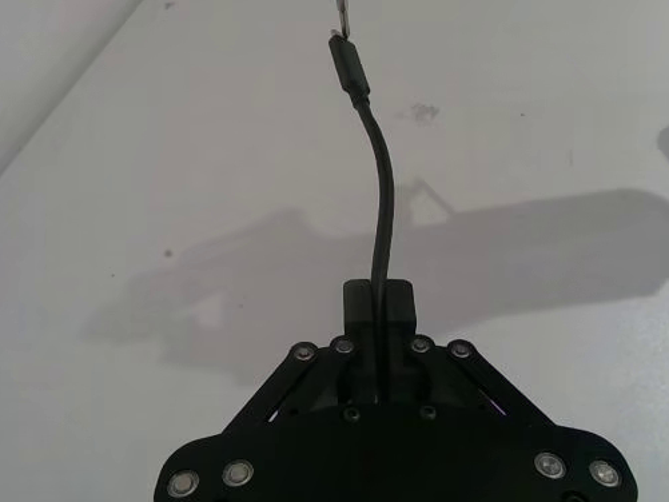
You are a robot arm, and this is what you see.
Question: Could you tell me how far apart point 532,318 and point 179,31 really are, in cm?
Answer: 38.2

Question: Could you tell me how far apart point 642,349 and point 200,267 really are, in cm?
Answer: 24.0

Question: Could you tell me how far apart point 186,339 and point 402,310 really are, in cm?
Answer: 16.9

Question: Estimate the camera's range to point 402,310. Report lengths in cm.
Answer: 15.8

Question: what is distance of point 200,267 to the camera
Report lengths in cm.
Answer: 31.4

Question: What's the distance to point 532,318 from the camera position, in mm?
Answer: 260

